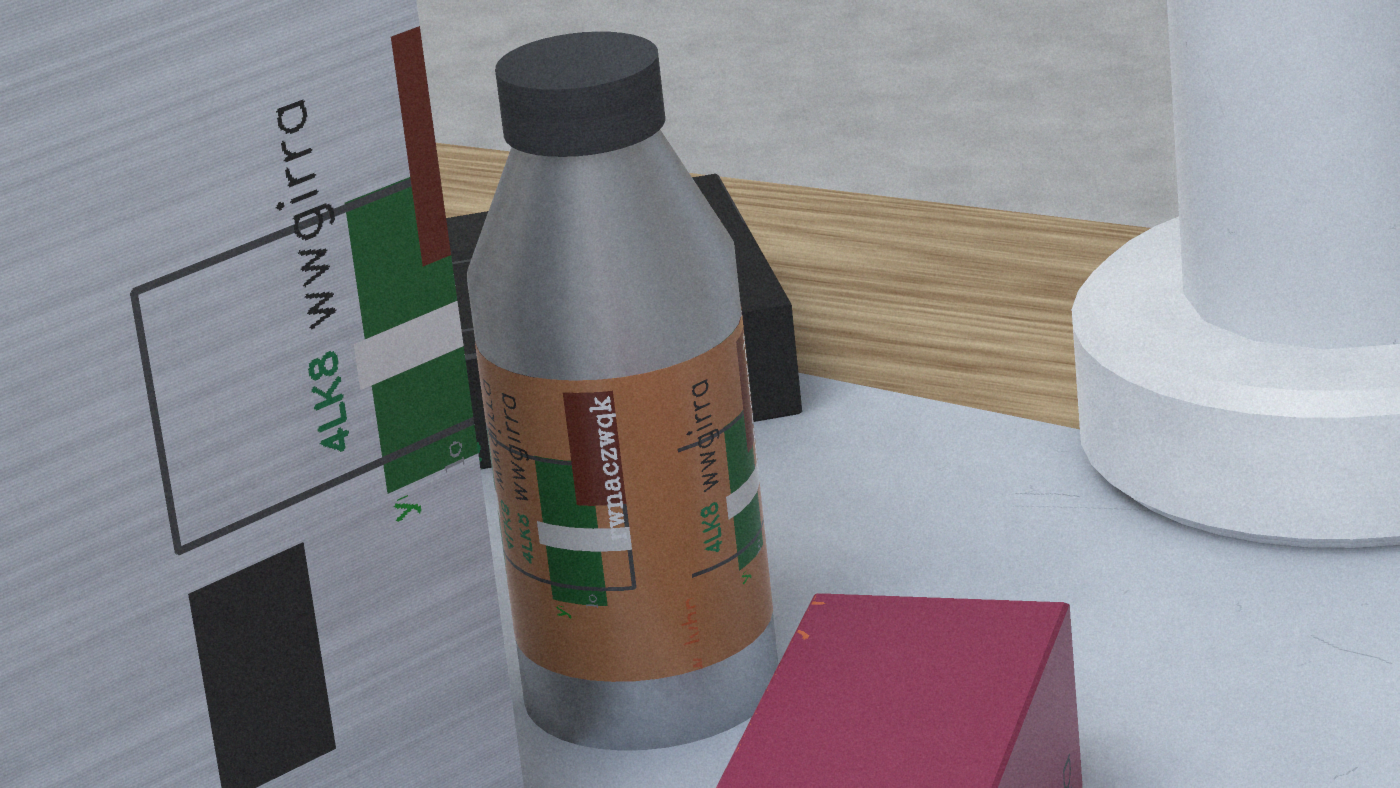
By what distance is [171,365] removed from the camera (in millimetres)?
660

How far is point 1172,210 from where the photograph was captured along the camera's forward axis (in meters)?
3.44

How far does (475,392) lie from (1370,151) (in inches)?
8.05

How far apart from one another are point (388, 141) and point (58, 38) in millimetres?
69

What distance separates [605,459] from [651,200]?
0.05m

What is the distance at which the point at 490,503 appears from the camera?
2.881ft

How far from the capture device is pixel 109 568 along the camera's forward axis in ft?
2.17

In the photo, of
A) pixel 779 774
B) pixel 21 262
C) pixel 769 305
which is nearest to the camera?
pixel 21 262

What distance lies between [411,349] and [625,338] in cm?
5.8

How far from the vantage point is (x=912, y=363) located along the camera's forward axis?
3.042 feet

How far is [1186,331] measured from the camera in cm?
83.8

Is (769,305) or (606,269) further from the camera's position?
(769,305)

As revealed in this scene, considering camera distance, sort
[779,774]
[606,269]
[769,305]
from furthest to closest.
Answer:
[769,305] → [606,269] → [779,774]

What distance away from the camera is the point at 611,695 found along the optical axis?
2.523ft

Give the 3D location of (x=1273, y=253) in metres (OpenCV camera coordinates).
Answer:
(0.116, -0.028, 0.820)

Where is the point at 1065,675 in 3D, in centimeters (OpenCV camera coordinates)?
(6.5, 5.0, 72.2)

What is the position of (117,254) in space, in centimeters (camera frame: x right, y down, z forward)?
(-9.3, -2.2, 64.7)

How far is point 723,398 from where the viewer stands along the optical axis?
0.75 m

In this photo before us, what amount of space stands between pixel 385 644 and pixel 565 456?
62 mm

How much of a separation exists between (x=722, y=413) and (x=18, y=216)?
167mm

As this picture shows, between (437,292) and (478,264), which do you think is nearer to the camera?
(437,292)

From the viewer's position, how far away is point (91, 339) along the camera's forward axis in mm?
648
